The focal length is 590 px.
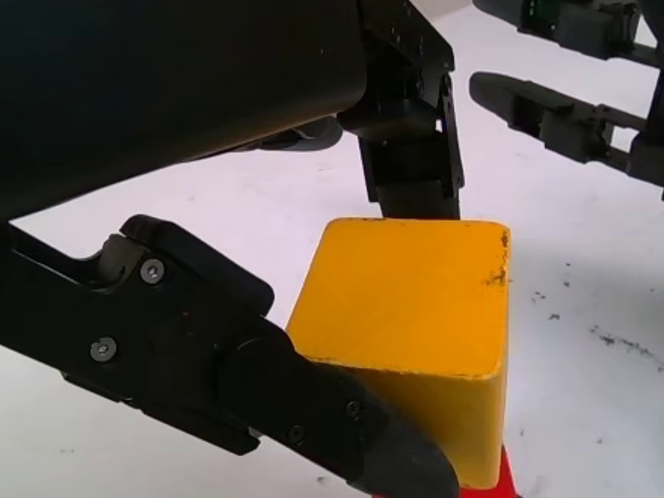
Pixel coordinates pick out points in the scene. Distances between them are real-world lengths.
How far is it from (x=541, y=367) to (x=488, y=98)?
0.400 feet

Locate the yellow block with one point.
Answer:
[414, 334]

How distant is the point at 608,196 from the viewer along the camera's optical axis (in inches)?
12.99

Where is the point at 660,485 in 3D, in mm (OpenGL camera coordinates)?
(122, -88, -226)

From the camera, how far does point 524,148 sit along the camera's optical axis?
364 millimetres

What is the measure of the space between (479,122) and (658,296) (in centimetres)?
15.8

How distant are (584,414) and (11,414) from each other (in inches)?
9.74

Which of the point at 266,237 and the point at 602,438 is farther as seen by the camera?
the point at 266,237

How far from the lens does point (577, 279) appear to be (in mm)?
293

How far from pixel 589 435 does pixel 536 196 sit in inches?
5.51

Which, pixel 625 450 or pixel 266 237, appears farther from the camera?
pixel 266 237

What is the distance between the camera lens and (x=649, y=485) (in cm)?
22.6

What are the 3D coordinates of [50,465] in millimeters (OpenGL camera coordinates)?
(-118, -91, -246)

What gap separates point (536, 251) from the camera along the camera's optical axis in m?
0.308

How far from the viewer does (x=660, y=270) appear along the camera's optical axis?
0.293 m

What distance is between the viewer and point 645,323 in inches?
10.76

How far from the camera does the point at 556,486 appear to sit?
23.0 centimetres
